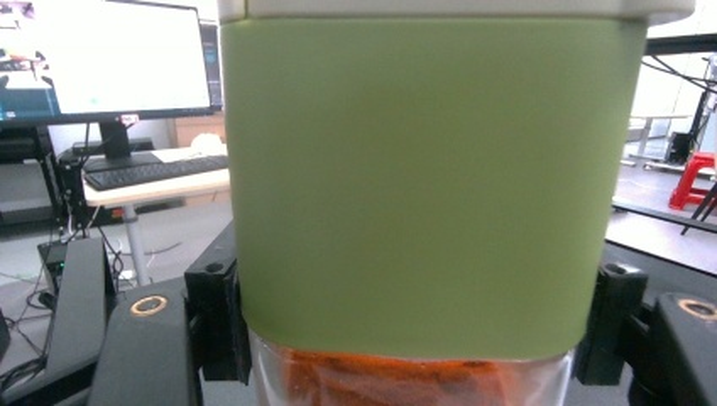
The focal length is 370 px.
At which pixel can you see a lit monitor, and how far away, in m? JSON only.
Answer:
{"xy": [109, 58], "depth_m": 1.121}

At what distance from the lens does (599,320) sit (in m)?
0.075

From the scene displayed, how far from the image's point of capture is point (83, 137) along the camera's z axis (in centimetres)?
250.8

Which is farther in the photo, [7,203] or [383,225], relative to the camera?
[7,203]

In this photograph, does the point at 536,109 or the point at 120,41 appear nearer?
the point at 536,109

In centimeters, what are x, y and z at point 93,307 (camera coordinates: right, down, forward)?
(-9.8, 3.8, 13.5)

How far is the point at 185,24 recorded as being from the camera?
1.239m

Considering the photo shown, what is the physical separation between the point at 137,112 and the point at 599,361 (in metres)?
1.406

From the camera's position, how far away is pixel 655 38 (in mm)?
911

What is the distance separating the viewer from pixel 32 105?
1.038m

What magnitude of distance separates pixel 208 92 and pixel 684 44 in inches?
54.76

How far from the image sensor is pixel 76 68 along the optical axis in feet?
3.535

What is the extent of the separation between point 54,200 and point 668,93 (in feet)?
20.254

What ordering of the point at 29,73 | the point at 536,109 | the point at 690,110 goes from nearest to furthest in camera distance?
the point at 536,109 → the point at 29,73 → the point at 690,110

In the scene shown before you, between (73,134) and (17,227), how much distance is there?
2.219 ft

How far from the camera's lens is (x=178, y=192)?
101.1cm

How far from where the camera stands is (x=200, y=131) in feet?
7.282

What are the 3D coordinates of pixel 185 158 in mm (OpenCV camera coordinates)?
(-613, -160, 1292)
